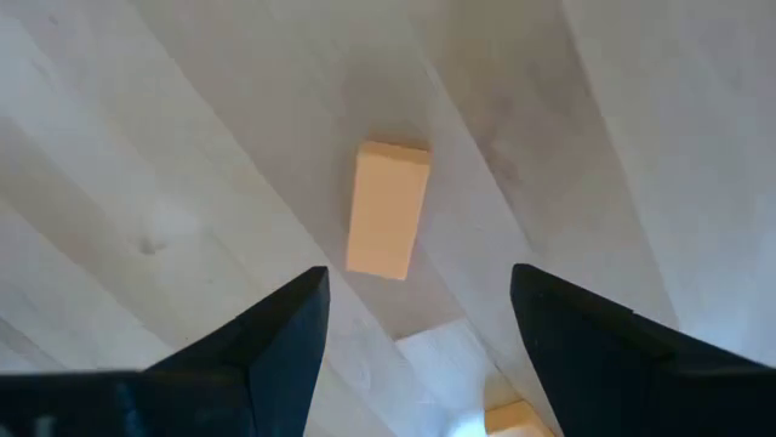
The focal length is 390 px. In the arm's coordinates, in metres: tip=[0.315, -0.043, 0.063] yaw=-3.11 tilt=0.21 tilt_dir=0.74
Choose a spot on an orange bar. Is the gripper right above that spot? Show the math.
Orange bar: pixel (388, 209)
Where the gripper would land: (438, 183)
Offset right in the picture ≈ -0.020 m
Offset up in the picture ≈ -0.007 m
Picture right, in the arm's axes = (cos(yaw), sin(yaw)) = (cos(-3.11), sin(-3.11)) = (-1.000, -0.032)
Picture up, in the arm's axes = (-sin(yaw), cos(yaw)) = (0.032, -1.000)
Move = offset right × picture right + offset up × picture up = -0.020 × (-1.000, -0.032) + (-0.007) × (0.032, -1.000) = (0.020, 0.008) m
Target = tip + move = (0.315, -0.043) + (0.020, 0.008) = (0.335, -0.035) m
Length of the move = √(0.020² + 0.008²) = 0.022 m
Lined up (within 0.02 m)? 0.022 ≥ 0.02, so no
